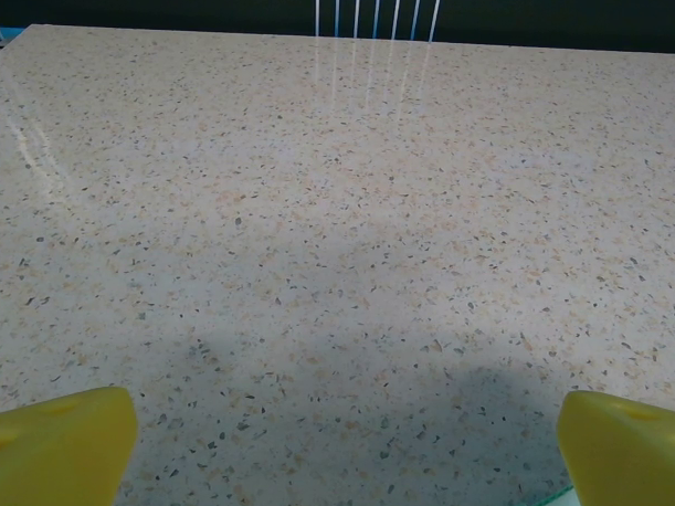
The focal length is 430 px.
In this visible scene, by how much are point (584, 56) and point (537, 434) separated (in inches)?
14.77

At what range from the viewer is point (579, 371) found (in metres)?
0.181

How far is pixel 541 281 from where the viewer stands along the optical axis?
21.4cm

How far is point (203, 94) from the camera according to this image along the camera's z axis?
1.055 feet

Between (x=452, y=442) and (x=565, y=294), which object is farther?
(x=565, y=294)

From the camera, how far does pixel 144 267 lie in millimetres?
209

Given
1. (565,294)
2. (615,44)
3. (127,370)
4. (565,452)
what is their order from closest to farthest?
(565,452) < (127,370) < (565,294) < (615,44)

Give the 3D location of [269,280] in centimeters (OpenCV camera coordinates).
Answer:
(-3.3, 1.3, 20.8)

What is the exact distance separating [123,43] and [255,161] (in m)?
0.215

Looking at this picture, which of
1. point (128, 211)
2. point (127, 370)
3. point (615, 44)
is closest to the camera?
point (127, 370)

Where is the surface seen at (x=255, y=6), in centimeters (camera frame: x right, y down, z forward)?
(-7.8, -23.6, 41.0)

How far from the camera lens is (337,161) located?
27.2 centimetres

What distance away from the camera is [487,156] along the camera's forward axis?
28.3 cm

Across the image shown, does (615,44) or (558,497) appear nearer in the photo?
(558,497)

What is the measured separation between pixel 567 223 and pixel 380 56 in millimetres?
223

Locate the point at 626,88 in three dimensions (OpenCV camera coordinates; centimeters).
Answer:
(24.3, -13.8, 35.7)

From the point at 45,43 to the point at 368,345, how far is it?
39.0cm

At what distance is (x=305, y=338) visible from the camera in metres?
0.187

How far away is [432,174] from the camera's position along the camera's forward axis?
26.7cm

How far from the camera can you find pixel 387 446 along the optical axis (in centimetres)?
15.8

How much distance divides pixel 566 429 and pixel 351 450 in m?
0.087

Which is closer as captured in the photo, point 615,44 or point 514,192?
point 514,192

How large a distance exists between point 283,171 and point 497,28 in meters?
0.307
